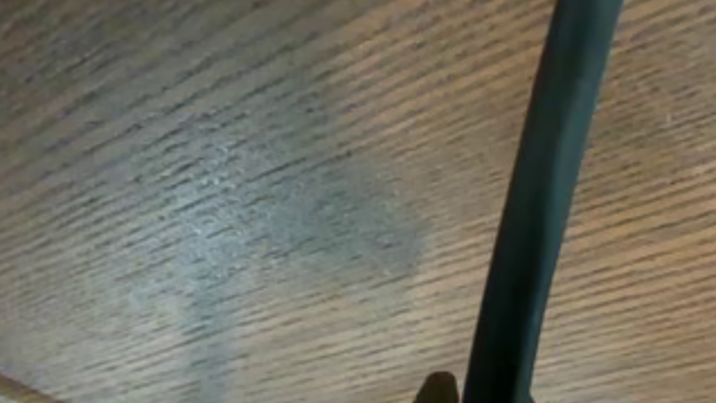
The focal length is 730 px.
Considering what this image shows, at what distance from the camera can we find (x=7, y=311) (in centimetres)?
14.8

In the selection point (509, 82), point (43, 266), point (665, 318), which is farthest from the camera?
point (43, 266)

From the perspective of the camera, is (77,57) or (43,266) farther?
(43,266)

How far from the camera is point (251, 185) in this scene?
0.11 meters

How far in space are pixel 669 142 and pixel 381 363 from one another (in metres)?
0.07

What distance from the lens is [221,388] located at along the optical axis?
150 millimetres

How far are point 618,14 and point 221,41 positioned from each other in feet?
0.16

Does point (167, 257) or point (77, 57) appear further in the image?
point (167, 257)

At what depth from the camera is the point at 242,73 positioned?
0.315 ft

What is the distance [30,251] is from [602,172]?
0.313 ft

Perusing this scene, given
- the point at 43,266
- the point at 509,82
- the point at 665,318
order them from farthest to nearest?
the point at 43,266 > the point at 665,318 > the point at 509,82

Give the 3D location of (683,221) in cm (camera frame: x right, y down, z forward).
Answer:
(4.4, 0.3, 9.4)

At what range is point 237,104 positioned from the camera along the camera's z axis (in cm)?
10.0

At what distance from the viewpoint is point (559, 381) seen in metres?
0.12

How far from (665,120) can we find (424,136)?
0.03m

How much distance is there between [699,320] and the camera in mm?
106

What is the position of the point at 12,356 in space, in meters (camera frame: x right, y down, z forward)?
(-0.067, 0.030, 0.159)

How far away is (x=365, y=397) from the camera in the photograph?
0.14 metres

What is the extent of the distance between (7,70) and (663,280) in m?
0.10

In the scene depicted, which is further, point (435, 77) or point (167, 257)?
point (167, 257)

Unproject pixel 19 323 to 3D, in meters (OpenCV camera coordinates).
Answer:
(-0.062, 0.022, 0.150)

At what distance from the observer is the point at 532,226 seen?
3.13 inches

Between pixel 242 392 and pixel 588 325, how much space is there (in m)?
0.07
